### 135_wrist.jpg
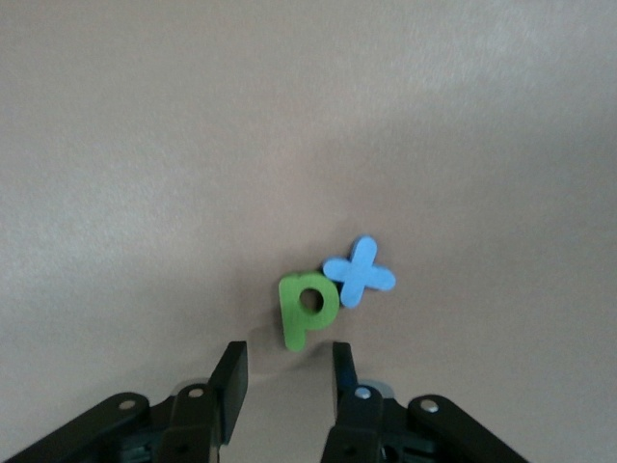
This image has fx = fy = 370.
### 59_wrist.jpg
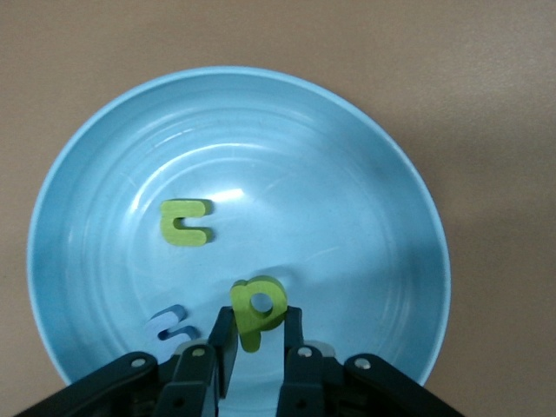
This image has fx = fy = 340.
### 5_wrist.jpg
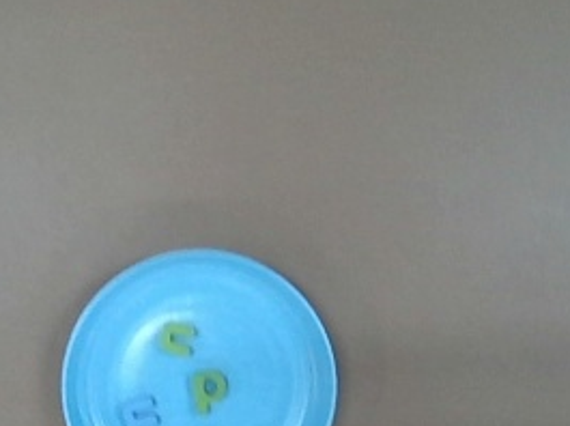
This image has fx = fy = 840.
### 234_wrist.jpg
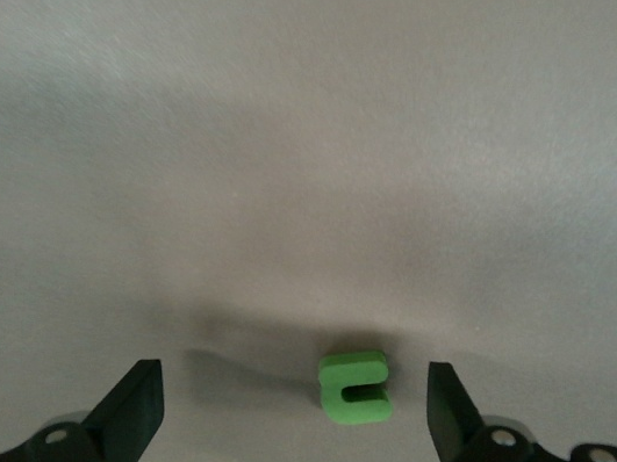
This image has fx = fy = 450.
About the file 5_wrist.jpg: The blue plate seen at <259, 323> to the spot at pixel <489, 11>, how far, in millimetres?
That's roughly 291 mm.
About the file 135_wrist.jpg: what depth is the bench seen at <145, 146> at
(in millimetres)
Around 152 mm.
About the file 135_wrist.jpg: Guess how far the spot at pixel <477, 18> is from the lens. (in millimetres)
Close to 145 mm.
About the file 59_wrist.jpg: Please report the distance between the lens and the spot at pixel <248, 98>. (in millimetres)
Approximately 154 mm.
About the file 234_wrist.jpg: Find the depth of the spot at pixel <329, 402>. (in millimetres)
Estimated at 156 mm.
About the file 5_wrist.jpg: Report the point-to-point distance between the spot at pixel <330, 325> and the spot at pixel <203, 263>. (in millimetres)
Just about 109 mm.
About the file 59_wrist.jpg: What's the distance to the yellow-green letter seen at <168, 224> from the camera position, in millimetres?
Around 170 mm.
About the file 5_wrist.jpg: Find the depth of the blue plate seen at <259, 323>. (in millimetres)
Its depth is about 620 mm.
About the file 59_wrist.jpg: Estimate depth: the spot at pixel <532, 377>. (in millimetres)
I'd estimate 174 mm.
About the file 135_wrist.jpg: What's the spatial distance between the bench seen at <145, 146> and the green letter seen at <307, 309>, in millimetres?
Straight line: 95 mm.
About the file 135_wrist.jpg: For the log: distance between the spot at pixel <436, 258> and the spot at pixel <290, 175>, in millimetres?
That's roughly 71 mm.
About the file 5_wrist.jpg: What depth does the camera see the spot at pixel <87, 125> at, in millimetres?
620 mm.
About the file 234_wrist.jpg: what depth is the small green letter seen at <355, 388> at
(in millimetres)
I'd estimate 163 mm.
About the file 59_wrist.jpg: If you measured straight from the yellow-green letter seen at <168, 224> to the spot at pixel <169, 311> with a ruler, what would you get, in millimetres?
Around 48 mm, point to point.
